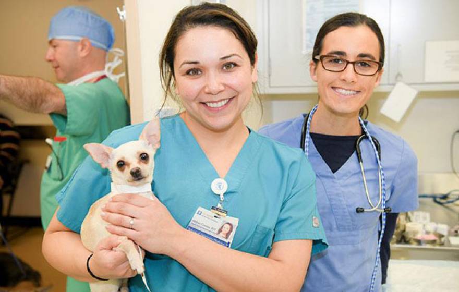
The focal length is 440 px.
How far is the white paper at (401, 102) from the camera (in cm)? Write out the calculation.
Edge pixels: (409, 85), (388, 118)
Actual span ≈ 21.1 cm
Span in the image = √((409 - 388)² + (118 - 85)²) = 39 px
Distance = focal length · actual span / span in the image = 440 · 21.1 / 39 = 238.1 cm
